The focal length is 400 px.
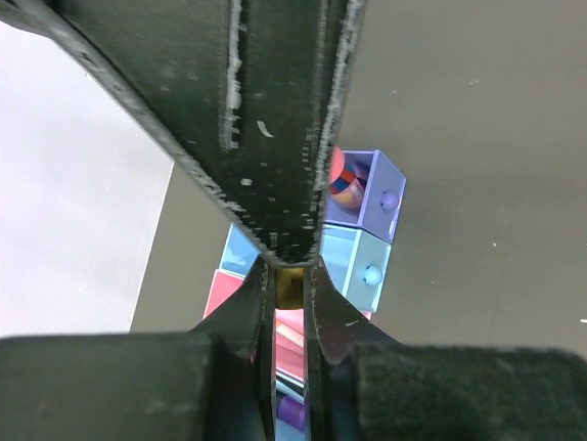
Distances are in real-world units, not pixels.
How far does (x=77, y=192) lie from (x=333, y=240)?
1.229 ft

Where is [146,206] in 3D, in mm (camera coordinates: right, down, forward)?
(-241, -24, 652)

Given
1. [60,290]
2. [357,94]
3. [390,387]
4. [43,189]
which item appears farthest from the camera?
[60,290]

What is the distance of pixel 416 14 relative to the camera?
464mm

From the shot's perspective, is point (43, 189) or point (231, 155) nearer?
point (231, 155)

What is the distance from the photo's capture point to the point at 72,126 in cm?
54.5

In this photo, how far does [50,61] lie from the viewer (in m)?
0.511

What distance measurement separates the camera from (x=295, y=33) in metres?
0.073

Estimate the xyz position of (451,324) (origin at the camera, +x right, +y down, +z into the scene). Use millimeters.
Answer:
(148, 97, 375)

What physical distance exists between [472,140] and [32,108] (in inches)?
20.92

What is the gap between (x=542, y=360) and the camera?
0.109 ft

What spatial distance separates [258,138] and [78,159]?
0.566 meters

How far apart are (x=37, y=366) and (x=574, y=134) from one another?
42.3 centimetres

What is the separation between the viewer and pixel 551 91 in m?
0.366

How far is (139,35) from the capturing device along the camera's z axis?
0.069 meters

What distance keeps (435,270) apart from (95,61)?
377mm

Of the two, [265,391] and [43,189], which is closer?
[265,391]

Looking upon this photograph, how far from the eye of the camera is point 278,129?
81 mm

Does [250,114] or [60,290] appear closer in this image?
[250,114]

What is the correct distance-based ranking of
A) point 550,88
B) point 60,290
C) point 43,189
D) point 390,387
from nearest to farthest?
point 390,387
point 550,88
point 43,189
point 60,290

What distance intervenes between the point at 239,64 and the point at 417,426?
0.065 metres

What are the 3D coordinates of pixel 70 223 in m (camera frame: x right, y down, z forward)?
(-0.318, 0.004, 0.561)

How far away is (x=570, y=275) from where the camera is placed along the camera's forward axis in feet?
1.084
